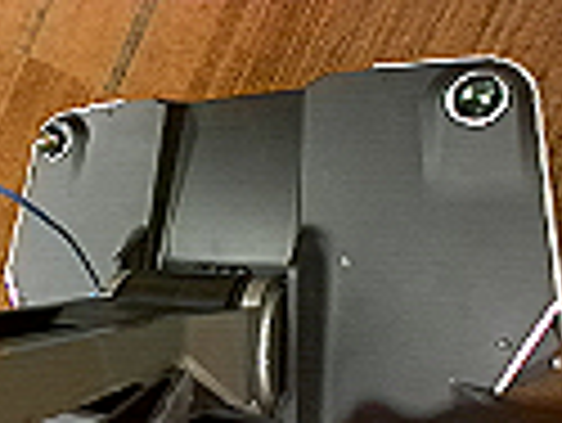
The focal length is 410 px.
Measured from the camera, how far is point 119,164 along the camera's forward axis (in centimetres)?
52.7

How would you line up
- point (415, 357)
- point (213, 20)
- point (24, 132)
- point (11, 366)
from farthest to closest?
point (24, 132)
point (213, 20)
point (415, 357)
point (11, 366)

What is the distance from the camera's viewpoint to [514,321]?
368mm

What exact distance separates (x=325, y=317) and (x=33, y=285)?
15.46 inches

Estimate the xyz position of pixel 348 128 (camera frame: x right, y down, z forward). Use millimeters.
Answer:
(73, -91, 448)

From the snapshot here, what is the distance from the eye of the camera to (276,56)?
786 millimetres

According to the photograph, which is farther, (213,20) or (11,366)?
(213,20)

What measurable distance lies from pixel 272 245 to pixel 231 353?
17.3 centimetres

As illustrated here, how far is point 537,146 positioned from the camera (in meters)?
0.394

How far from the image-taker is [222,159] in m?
0.524

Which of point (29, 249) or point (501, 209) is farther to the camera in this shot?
point (29, 249)

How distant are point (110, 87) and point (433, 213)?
78.6 cm

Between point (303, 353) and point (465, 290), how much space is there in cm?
16.2

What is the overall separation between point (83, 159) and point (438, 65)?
46.0cm

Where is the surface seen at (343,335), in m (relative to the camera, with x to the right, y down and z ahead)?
(0.060, 0.120, 0.397)

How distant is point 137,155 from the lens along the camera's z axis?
521 mm

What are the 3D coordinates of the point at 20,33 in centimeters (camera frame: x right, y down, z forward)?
(-67.3, -46.0, 100.5)

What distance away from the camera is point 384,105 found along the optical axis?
0.444 m

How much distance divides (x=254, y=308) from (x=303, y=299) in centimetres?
7.9

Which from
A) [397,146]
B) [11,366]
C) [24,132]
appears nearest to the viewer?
[11,366]

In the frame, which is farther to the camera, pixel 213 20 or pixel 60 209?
pixel 213 20

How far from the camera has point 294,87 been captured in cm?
76.2

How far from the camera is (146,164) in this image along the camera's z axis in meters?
0.513
